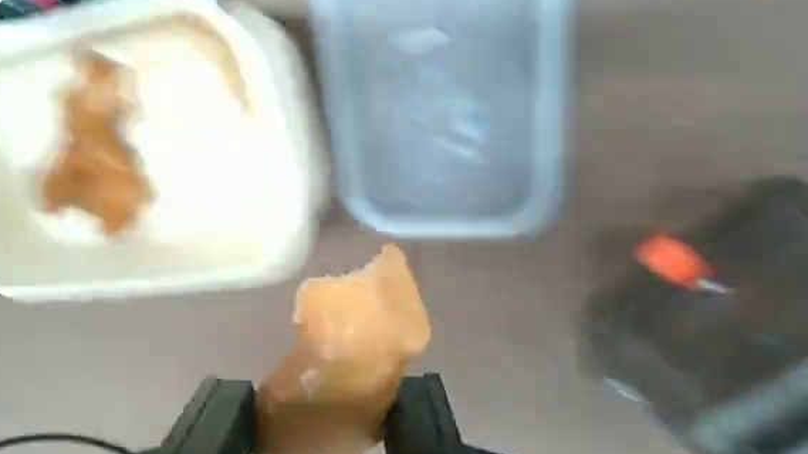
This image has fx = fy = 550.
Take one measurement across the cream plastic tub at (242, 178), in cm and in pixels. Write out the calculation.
Real size: about 12.9 cm
Edges: (101, 3), (123, 296)
Apparent size = sqrt((123 - 101)^2 + (296 - 3)^2) = 294 px
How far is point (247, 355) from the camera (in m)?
0.390
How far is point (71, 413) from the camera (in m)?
0.472
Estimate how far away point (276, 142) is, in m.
0.206
